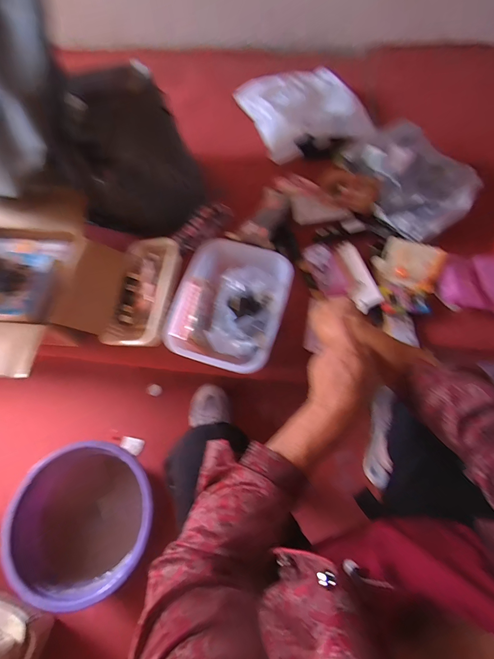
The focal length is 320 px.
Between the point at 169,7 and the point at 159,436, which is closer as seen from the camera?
the point at 159,436

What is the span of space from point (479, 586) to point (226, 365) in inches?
18.69

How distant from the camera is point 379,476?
2.317 ft

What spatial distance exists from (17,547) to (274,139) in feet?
3.90

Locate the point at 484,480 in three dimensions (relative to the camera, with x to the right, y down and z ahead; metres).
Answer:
(0.228, 0.145, 0.302)

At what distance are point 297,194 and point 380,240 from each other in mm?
242

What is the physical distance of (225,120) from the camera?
1016 mm

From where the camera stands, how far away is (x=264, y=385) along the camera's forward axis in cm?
82.3

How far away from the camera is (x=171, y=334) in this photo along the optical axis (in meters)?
0.64

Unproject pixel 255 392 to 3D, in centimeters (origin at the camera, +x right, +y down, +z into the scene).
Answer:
(2.3, 16.7, 83.4)

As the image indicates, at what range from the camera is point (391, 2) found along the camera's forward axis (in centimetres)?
113.2

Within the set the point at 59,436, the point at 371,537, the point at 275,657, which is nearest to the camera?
the point at 275,657

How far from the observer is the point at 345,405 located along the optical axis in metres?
0.33

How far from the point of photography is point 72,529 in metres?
0.68

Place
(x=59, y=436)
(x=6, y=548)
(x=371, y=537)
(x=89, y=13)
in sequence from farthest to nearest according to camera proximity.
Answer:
1. (x=89, y=13)
2. (x=59, y=436)
3. (x=6, y=548)
4. (x=371, y=537)

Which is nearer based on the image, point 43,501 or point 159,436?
point 43,501

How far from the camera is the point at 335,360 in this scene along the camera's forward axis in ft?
1.16

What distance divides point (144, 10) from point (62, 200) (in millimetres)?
1176

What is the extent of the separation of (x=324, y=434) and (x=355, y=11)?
1.63 meters

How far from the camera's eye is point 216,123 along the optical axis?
3.348 feet

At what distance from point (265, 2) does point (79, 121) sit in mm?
1199

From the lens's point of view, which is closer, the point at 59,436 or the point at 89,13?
the point at 59,436

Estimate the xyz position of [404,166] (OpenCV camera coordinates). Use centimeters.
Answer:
(36.4, -37.7, 72.8)
